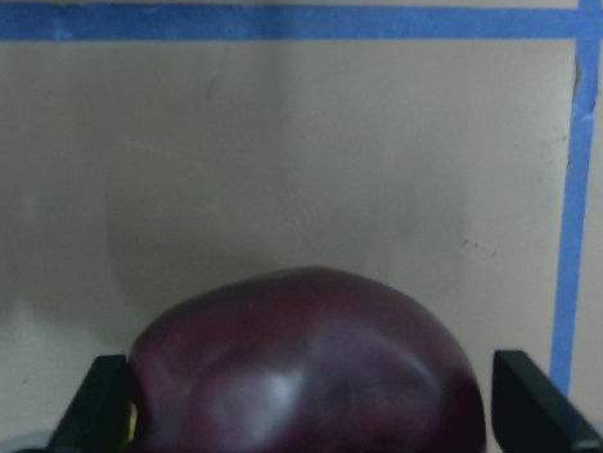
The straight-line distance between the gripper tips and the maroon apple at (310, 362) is 2.2 centimetres.
